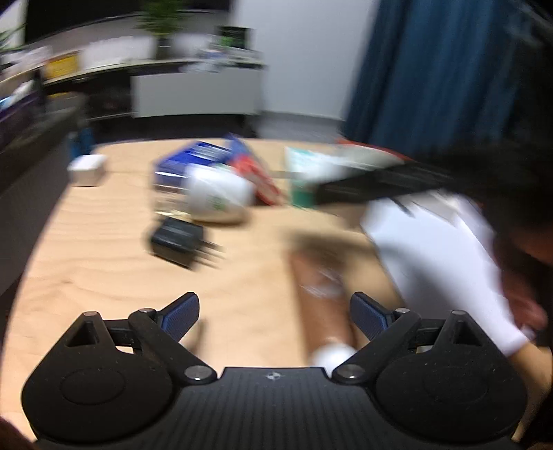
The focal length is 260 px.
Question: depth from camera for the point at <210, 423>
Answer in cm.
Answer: About 4.2 centimeters

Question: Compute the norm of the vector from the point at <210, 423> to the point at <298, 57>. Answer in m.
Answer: About 1.802 meters

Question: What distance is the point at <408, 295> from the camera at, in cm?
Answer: About 21.6 centimeters

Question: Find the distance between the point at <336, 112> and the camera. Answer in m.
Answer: About 1.731 meters

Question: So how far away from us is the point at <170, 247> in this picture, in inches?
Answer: About 7.5 inches

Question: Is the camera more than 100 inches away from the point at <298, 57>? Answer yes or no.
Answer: No

